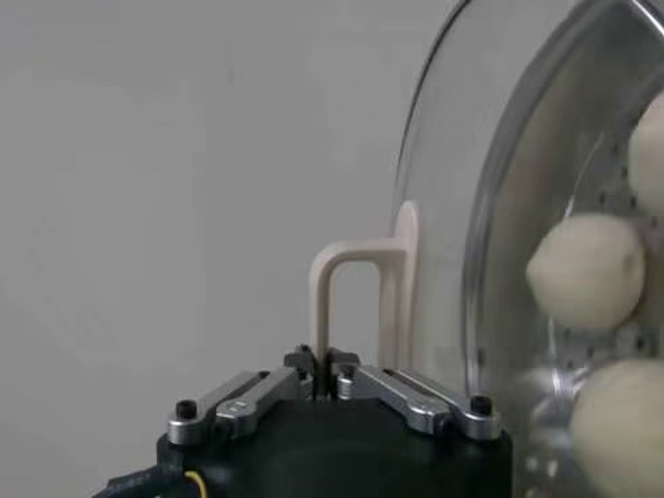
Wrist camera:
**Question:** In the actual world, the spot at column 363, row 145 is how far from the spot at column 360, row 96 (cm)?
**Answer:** About 5.3 centimeters.

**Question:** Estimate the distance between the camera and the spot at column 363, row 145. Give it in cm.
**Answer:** That's 51.0 centimeters.

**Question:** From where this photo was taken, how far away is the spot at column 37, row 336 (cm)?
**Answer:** Estimated at 51.8 centimeters.

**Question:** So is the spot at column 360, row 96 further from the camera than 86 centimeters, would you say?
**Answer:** No.

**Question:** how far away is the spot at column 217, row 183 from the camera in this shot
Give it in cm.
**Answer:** Its depth is about 50.9 centimeters.

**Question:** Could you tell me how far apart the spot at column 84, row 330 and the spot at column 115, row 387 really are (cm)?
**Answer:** The distance is about 8.2 centimeters.

